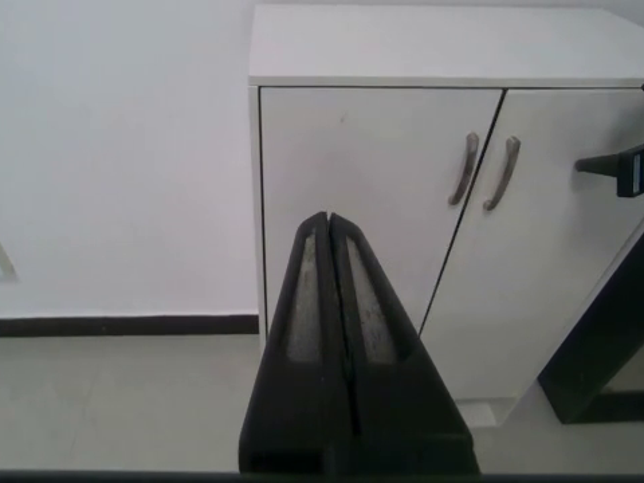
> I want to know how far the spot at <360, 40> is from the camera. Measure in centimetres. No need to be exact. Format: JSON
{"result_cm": 56}
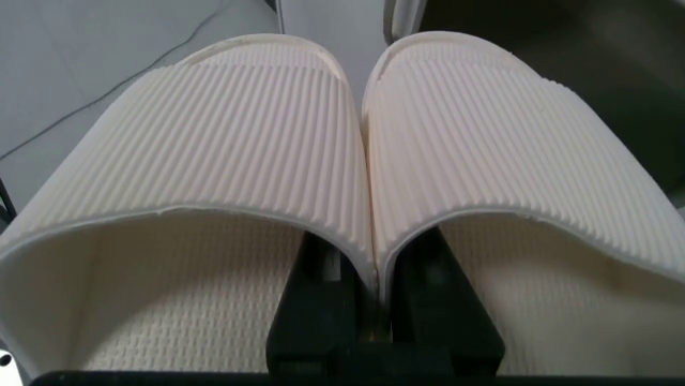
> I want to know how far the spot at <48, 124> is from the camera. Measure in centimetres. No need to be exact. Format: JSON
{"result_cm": 120}
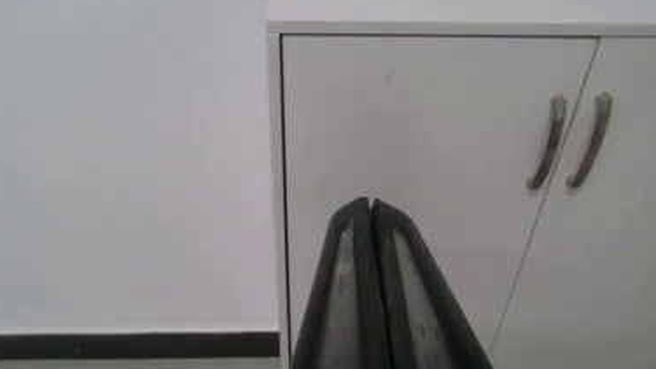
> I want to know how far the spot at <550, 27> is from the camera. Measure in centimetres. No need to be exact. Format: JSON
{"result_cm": 49}
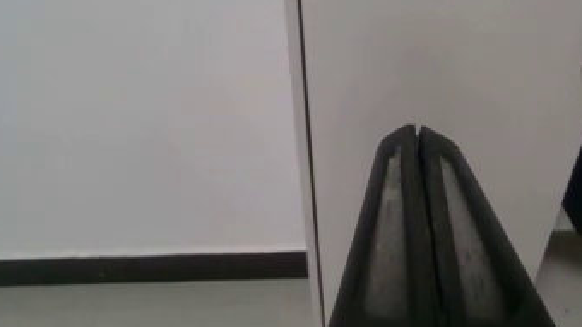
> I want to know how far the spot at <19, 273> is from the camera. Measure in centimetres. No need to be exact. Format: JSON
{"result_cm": 114}
